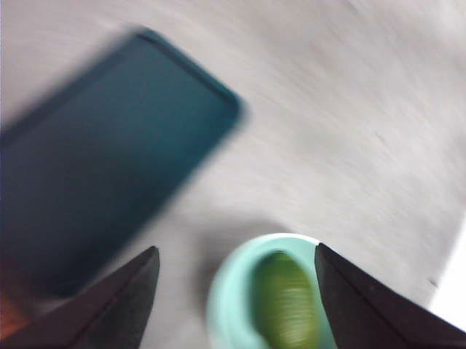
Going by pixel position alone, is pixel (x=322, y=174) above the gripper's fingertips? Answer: Yes.
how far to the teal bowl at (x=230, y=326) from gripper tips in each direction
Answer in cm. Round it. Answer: 1 centimeter left, 16 centimeters down and 12 centimeters forward, relative to the hand.
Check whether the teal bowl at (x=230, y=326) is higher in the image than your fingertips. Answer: No.
